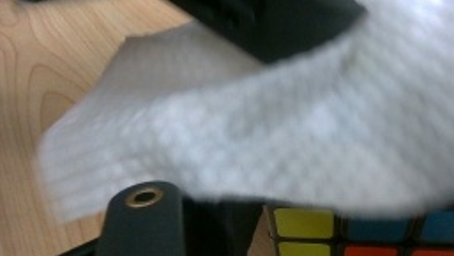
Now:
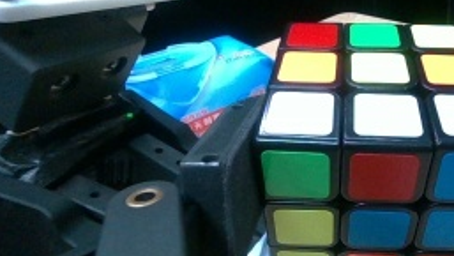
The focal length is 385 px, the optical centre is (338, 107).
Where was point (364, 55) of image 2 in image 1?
out of view
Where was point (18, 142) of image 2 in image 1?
out of view
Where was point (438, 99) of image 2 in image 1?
out of view
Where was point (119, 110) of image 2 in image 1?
out of view
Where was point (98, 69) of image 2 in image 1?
out of view
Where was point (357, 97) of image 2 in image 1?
out of view
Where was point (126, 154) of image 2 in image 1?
out of view
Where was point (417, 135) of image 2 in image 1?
out of view
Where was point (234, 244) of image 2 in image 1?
on the gripper
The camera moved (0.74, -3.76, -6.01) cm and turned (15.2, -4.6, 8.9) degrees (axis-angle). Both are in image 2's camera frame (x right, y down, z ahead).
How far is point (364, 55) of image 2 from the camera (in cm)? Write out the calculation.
Match in image 1: out of view, so can't triangulate
Depth by eye ~ 9.2 cm
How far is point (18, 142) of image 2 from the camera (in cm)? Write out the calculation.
Match in image 1: out of view, so can't triangulate
Depth by eye ~ 11.3 cm
